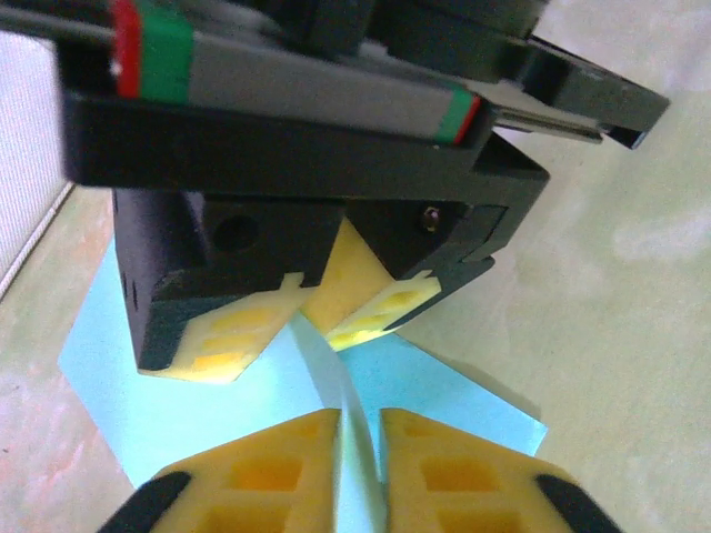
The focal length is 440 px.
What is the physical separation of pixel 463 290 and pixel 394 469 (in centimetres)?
7.5

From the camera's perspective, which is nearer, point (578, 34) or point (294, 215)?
point (294, 215)

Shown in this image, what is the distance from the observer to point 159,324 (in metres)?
0.063

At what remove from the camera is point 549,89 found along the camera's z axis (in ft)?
0.203

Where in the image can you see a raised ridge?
(334, 383)

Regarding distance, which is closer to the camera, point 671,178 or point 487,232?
point 487,232

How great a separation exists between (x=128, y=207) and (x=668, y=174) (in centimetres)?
13.0

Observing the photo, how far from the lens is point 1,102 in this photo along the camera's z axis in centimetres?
22.2

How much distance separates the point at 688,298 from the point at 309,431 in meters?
0.096

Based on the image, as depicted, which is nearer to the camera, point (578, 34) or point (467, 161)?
point (467, 161)

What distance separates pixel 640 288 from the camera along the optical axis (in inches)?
4.35

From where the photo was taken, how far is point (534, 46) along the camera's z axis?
2.39 inches

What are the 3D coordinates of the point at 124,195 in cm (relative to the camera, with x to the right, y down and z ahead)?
(-3.7, -1.1, 6.9)

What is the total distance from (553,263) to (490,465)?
72mm

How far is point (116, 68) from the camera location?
3.5 centimetres

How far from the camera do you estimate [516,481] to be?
0.062 metres

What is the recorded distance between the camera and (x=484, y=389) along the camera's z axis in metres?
0.119

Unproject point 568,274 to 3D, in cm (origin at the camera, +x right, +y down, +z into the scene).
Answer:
(5.9, 0.2, 12.0)
